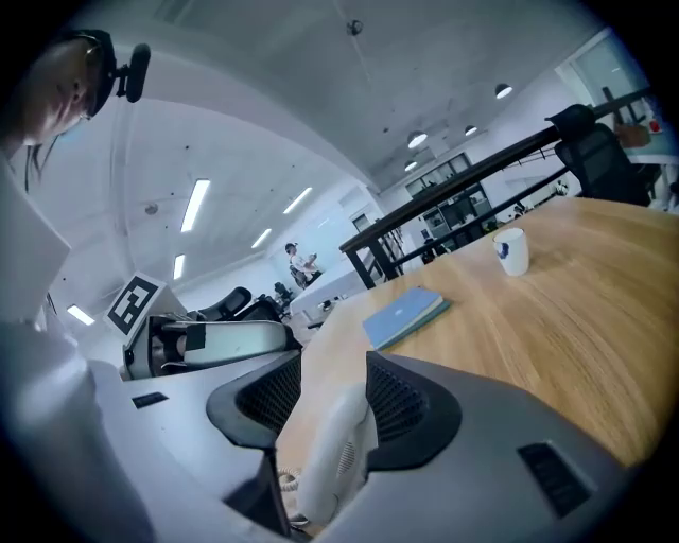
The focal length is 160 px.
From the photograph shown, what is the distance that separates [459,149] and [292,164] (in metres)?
5.707

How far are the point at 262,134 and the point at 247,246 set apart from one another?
14.194 ft

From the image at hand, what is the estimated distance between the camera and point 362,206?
4.867 m

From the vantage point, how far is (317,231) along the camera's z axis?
539.5 centimetres

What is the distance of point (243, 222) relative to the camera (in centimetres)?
439.2

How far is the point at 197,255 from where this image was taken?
411.2 cm

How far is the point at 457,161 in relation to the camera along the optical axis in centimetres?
425.5

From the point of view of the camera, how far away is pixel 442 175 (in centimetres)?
464.8

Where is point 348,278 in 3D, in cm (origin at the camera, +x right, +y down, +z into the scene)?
(10.1, 6.0, 148.6)

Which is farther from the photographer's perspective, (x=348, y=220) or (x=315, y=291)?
(x=348, y=220)

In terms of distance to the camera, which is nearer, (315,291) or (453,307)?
(453,307)

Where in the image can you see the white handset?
(336, 456)

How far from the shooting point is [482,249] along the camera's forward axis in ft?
1.432

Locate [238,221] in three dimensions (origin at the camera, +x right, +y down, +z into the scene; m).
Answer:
(-2.934, -1.504, 4.182)

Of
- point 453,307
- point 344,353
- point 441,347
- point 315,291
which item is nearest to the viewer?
point 441,347

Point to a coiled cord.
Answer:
[282, 478]

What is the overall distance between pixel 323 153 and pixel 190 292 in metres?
5.604

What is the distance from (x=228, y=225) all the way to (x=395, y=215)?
16.089ft

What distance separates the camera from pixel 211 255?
4687 mm
